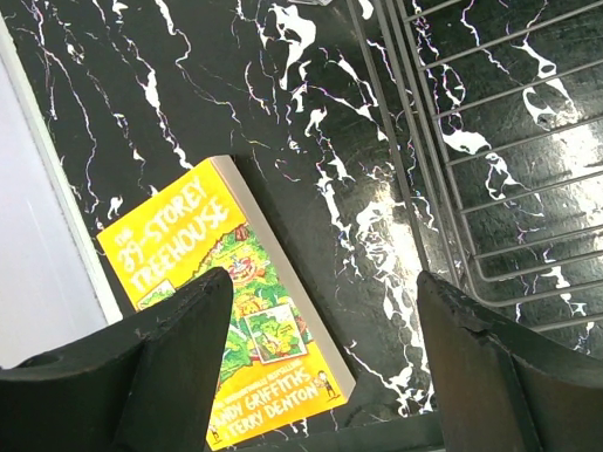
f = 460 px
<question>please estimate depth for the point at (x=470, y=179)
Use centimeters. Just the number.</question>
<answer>29.2</answer>
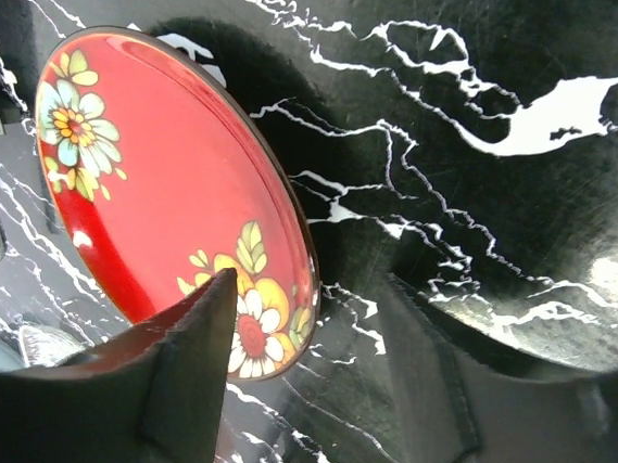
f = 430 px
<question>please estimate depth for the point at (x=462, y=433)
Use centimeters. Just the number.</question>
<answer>7.0</answer>
